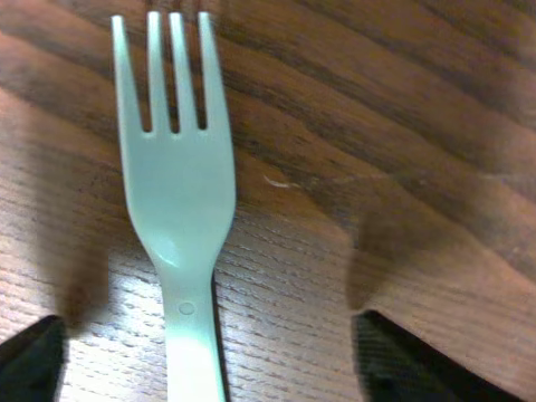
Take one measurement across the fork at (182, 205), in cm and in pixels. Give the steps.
Real size: about 2.6 cm
Edges: (128, 212), (235, 200)
Size in the image = sqrt((235 - 128)^2 + (212 - 200)^2) = 108 px
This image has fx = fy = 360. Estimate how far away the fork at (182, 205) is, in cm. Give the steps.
Depth = focal length * real size / size in the image = 360 * 2.6 / 108 = 8.7 cm
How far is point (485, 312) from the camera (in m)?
0.105
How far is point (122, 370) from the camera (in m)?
0.109
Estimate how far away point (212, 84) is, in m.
0.080
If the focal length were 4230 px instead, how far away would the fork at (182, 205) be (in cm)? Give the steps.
Depth = focal length * real size / size in the image = 4230 * 2.6 / 108 = 101.8 cm
